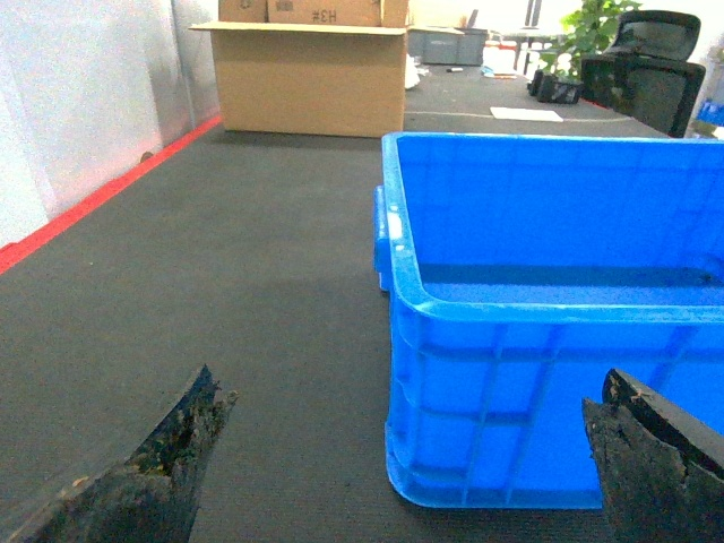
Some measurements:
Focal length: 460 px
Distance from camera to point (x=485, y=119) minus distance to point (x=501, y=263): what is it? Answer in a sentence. It's 0.793 m farther away.
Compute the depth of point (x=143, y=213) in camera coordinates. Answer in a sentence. It's about 0.722 m away.
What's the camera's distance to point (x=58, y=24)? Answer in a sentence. I'd estimate 0.717 m.
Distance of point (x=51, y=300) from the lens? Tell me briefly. 0.513 m or so.
